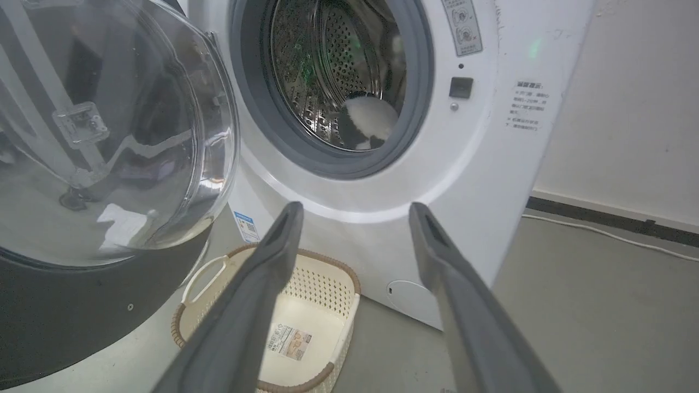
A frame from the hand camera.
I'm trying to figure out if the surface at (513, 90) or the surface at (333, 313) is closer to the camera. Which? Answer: the surface at (513, 90)
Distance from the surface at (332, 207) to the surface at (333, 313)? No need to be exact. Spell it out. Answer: twenty-four centimetres
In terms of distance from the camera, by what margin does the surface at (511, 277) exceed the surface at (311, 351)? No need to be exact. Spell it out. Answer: twelve centimetres
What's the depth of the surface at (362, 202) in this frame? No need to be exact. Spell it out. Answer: forty-six centimetres
